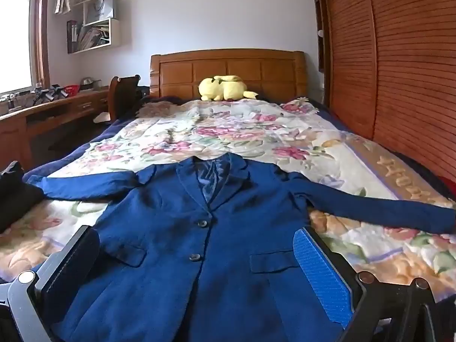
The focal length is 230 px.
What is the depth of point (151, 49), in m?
2.001
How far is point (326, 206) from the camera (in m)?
0.471
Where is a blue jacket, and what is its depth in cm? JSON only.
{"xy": [197, 274], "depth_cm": 33.0}
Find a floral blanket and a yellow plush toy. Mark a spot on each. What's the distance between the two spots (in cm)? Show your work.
Floral blanket: pixel (288, 135), depth ≈ 101.2 cm
Yellow plush toy: pixel (217, 88), depth ≈ 172.0 cm
Offset in the image plane ≈ 51.8 cm
Depth offset = 172.0 − 101.2 = 70.8 cm
Distance = √(offset in the image plane² + depth offset²) = √(51.8² + 70.8²) = 87.7 cm
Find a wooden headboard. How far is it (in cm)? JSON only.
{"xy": [272, 73], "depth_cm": 182.6}
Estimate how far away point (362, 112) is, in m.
1.046
